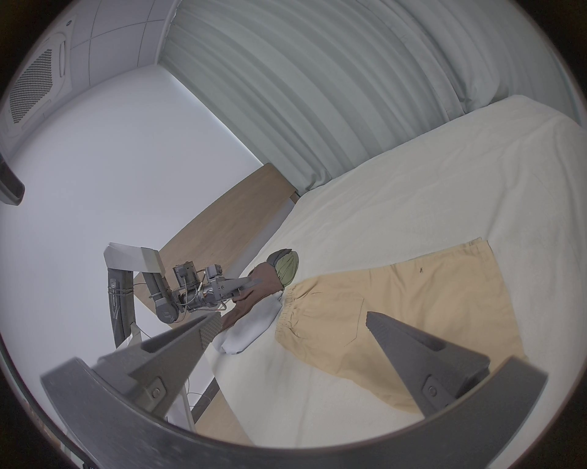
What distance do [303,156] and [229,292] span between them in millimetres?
1267

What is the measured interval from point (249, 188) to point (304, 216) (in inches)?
22.49

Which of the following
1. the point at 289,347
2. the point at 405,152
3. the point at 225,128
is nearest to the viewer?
the point at 289,347

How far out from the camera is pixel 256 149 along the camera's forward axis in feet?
4.474

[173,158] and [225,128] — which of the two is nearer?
[173,158]

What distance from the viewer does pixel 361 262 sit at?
400 mm

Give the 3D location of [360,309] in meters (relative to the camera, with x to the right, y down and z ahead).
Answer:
(0.133, 0.145, 0.278)

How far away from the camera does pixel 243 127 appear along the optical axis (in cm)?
124.2

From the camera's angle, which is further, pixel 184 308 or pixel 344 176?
pixel 344 176

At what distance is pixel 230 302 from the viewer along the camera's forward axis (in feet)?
2.457

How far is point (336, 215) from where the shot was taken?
727 millimetres

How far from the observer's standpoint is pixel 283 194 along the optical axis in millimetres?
1451

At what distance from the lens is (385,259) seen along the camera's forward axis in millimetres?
347

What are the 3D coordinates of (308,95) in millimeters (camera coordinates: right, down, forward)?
(107, -972, 883)

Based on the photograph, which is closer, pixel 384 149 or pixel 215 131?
pixel 384 149

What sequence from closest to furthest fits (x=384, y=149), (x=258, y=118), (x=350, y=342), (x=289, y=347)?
(x=350, y=342) → (x=289, y=347) → (x=384, y=149) → (x=258, y=118)

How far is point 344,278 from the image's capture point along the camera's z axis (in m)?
0.351

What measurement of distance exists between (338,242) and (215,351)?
2.156 feet

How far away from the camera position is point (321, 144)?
3.769 feet

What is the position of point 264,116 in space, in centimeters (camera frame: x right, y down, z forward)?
(-23.6, -99.2, 113.3)

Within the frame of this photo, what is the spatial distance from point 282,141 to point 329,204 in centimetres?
77.8

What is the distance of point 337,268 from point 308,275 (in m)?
0.120

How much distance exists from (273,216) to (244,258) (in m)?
0.441
